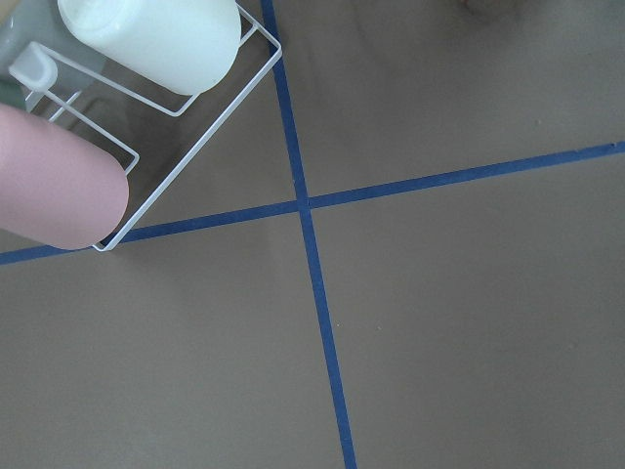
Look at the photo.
What distance is the spot at pixel (289, 291) from the camera at?
A) 395 mm B) 613 mm
A)
How far is the spot at pixel (169, 38) from me, looking through this camera?
A) 2098 mm B) 1033 mm C) 508 mm D) 250 mm
D)
Report the depth value at the spot at pixel (459, 333).
A) 394 mm B) 258 mm
A)
What distance separates the spot at pixel (60, 118) from the camera?
A) 1091 mm B) 775 mm C) 551 mm D) 391 mm
D)
Tell me the distance from the viewpoint to the spot at pixel (242, 208).
A) 983 mm B) 392 mm C) 621 mm
B)
How far is the spot at pixel (338, 41) from me, looking through this camera?
A) 177 mm B) 385 mm
B)
What is the true 3D distance from the spot at pixel (459, 333) to the spot at pixel (169, 38)?
A) 191 mm B) 317 mm
B)
